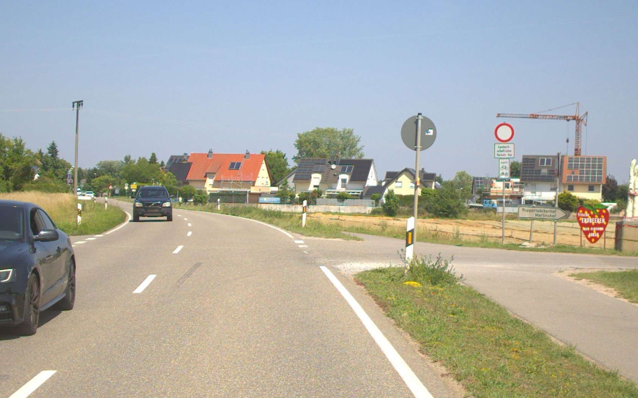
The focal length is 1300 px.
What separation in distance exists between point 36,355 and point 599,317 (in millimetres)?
9070

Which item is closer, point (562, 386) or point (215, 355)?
point (562, 386)

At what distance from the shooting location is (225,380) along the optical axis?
1032 centimetres

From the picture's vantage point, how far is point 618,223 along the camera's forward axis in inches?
1558

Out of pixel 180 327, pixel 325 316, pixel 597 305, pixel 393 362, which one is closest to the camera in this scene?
pixel 393 362

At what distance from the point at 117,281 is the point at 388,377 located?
10663 mm

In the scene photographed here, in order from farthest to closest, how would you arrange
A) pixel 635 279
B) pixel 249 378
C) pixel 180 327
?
pixel 635 279 > pixel 180 327 > pixel 249 378

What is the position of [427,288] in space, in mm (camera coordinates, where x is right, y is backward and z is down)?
(1655, -19869, 1357)

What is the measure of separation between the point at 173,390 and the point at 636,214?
31.9m

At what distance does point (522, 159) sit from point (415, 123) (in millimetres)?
16499

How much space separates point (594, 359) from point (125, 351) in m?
4.86

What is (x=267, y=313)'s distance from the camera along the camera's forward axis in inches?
620

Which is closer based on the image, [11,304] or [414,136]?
[11,304]

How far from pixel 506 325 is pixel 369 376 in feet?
16.4

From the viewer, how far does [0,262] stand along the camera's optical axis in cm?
1345

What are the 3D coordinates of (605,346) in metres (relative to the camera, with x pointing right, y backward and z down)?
(3.24, -14.78, 1.66)

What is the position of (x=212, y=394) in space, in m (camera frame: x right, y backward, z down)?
(-0.79, -9.61, 1.44)

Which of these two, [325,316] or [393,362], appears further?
[325,316]

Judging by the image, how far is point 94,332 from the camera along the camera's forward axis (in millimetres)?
13635

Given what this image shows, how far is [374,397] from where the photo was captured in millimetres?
9691

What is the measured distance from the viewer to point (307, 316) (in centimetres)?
1547

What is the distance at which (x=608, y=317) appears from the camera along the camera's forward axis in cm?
1821

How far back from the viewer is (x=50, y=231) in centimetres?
1599
